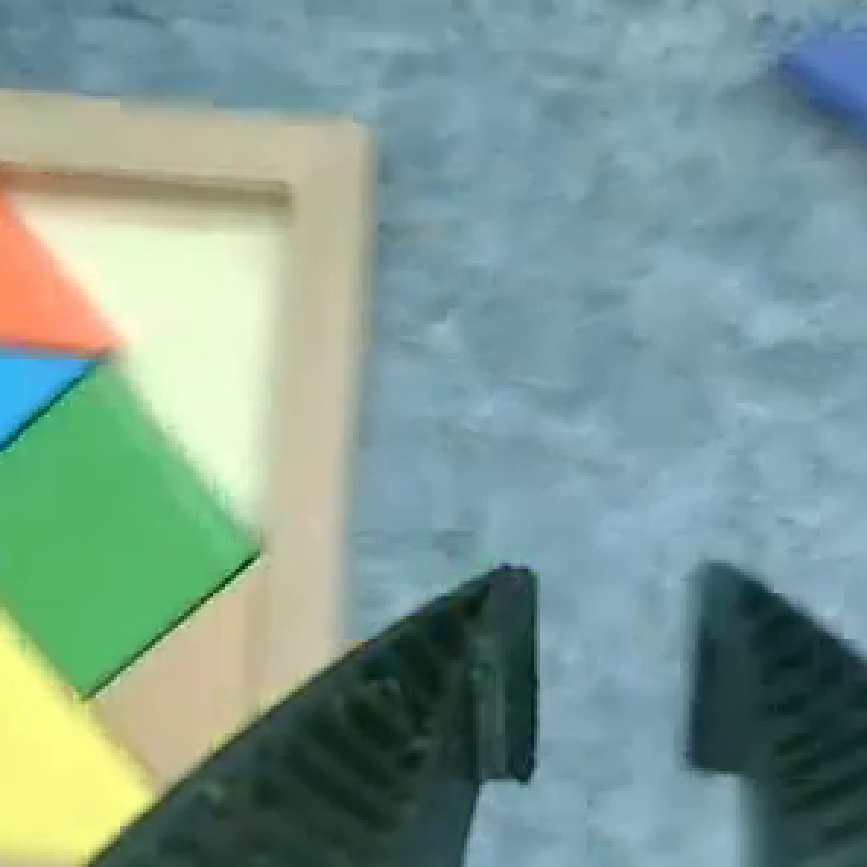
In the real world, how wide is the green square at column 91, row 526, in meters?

A gripper closing on the green square at column 91, row 526 needs an opening of about 0.035 meters.

